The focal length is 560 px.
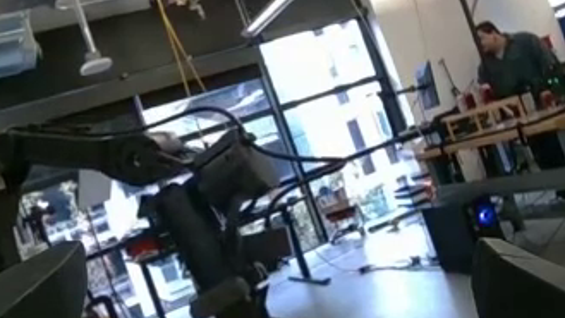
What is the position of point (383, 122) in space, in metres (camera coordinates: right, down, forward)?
(0.903, -0.322, 5.198)

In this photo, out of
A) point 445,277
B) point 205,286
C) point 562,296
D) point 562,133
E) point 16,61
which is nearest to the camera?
point 562,296

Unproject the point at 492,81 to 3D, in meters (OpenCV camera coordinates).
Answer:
(1.310, -0.483, 3.670)

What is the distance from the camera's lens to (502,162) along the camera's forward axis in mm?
3675

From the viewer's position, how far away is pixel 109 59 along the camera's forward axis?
4.653 m

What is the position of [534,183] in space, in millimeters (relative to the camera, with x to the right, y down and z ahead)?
(1428, 140, 3310)

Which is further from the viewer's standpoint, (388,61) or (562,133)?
(388,61)

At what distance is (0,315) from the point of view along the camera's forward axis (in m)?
0.073

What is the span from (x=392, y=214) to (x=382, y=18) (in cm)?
171.5

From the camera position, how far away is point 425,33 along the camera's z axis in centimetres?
505.5

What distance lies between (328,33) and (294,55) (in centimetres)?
39.5

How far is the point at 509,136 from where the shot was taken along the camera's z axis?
325.9 cm

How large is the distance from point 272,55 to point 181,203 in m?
4.654

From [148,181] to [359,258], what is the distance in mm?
4366

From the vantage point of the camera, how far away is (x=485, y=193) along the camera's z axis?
11.754ft

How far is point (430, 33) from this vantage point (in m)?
5.052

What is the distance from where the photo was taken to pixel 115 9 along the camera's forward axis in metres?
4.723

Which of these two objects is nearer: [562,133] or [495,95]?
[562,133]

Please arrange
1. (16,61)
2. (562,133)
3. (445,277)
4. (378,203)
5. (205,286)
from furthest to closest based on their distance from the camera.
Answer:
(378,203), (16,61), (445,277), (562,133), (205,286)

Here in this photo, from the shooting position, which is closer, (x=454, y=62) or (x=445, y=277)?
(x=445, y=277)

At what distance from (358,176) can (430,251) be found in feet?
3.350

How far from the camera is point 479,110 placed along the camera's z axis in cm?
356.2

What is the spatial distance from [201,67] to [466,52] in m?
2.304
